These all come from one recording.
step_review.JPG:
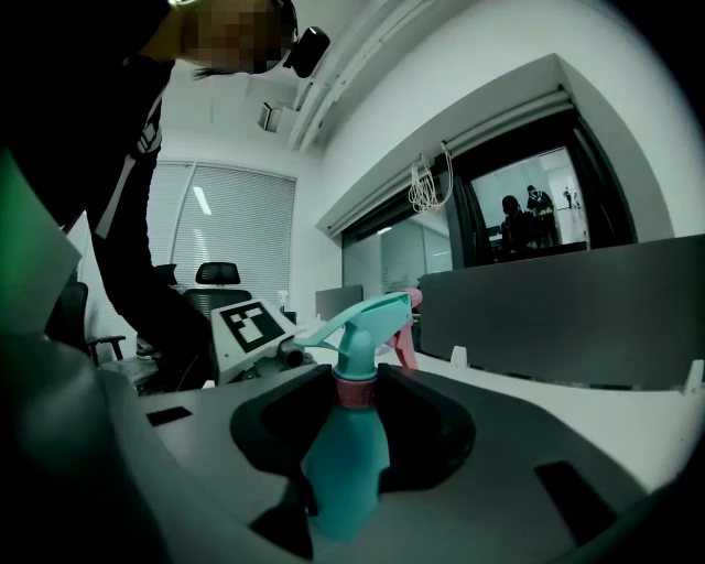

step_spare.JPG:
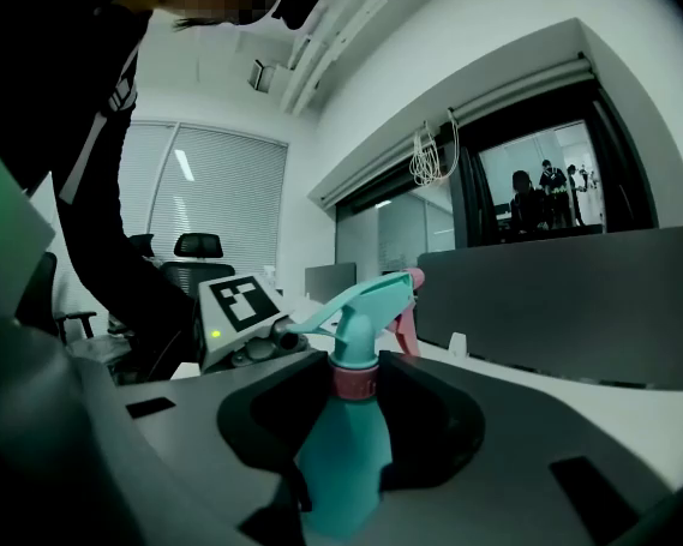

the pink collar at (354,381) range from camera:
94 mm
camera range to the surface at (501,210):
721 mm
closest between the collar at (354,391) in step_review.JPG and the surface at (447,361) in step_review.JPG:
the collar at (354,391) in step_review.JPG
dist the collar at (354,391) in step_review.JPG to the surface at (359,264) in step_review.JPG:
1788 mm
